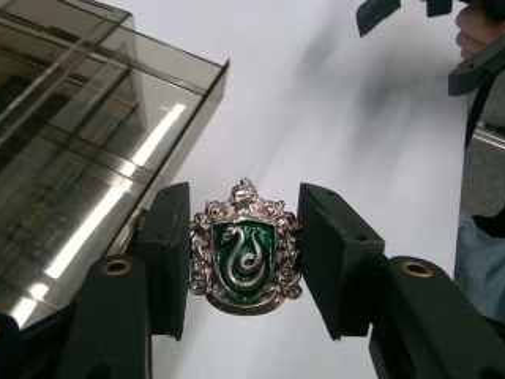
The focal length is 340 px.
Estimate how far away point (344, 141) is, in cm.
30.2
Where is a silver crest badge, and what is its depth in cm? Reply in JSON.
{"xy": [245, 275], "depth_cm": 8.4}
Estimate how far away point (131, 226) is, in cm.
14.1
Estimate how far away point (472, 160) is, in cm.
118.4
